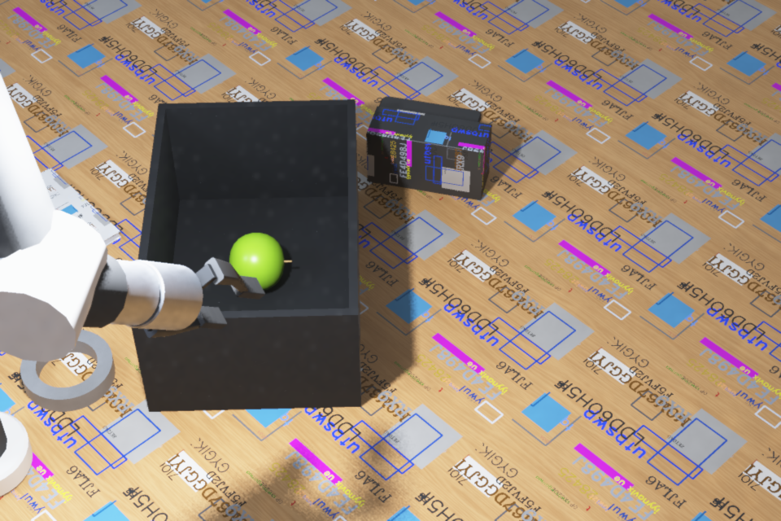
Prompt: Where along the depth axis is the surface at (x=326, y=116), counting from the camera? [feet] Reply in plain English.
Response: The surface at (x=326, y=116) is at a depth of 6.3 feet.

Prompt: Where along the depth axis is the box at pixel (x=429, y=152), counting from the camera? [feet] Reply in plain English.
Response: The box at pixel (x=429, y=152) is at a depth of 6.5 feet.

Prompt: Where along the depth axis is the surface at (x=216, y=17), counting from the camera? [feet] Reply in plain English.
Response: The surface at (x=216, y=17) is at a depth of 7.6 feet.

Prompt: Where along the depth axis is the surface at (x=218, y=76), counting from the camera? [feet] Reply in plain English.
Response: The surface at (x=218, y=76) is at a depth of 7.2 feet.

